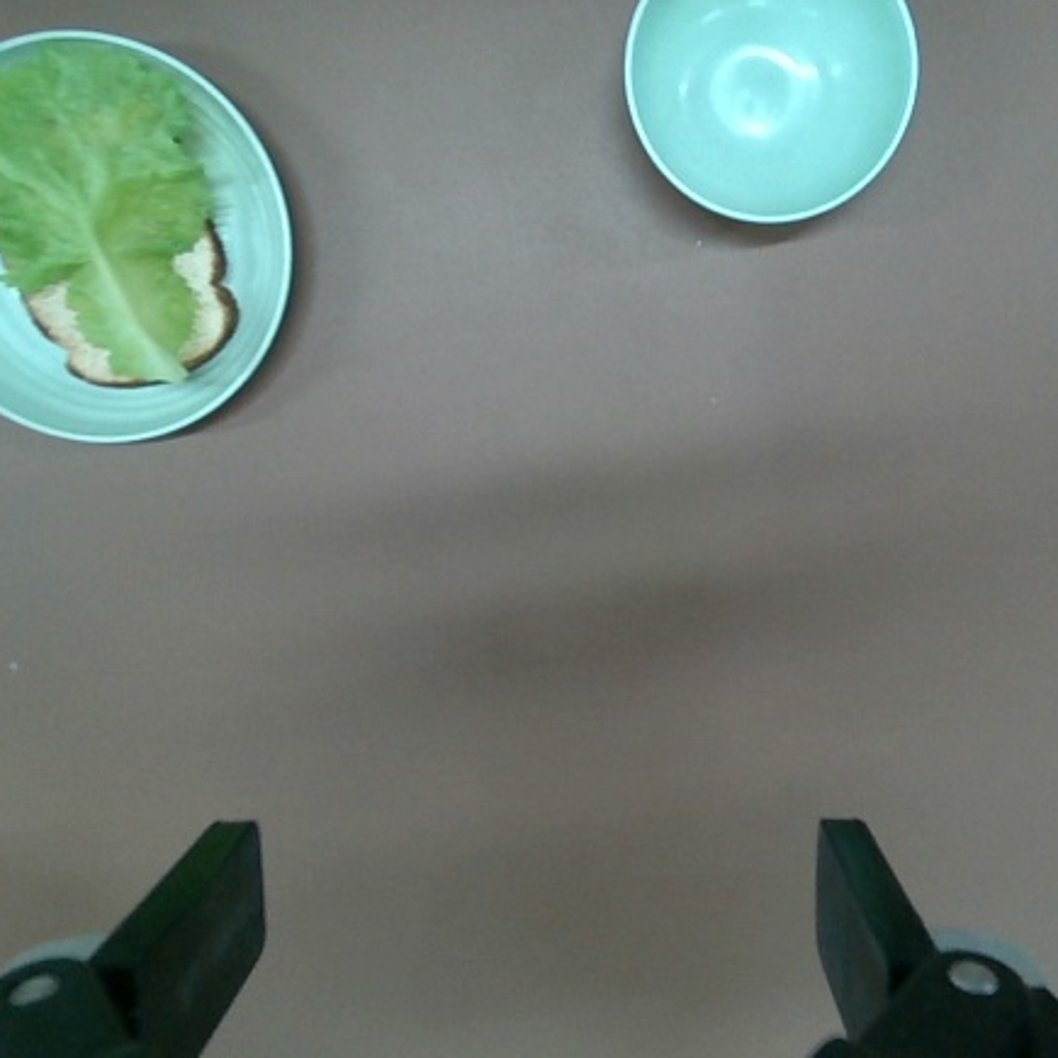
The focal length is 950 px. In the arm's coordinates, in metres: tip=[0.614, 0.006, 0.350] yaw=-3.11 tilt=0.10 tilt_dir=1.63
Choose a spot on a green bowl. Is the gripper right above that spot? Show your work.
Green bowl: pixel (769, 42)
Going straight down, the gripper lands at: (579, 474)
Error right in the picture ≈ 0.100 m
Error up in the picture ≈ 0.217 m
Picture right, in the arm's axes = (cos(yaw), sin(yaw)) = (cos(-3.11), sin(-3.11)) = (-1.000, -0.032)
Picture up, in the arm's axes = (-sin(yaw), cos(yaw)) = (0.032, -1.000)
Move = error right · picture right + error up · picture up = 0.100 · (-1.000, -0.032) + 0.217 · (0.032, -1.000) = (-0.093, -0.220) m
Goal = tip + move = (0.614, 0.006) + (-0.093, -0.220) = (0.521, -0.214) m
Length of the move = √((-0.093)² + (-0.220)²) = 0.239 m
Lined up (within 0.02 m)? 0.239 ≥ 0.02, so no
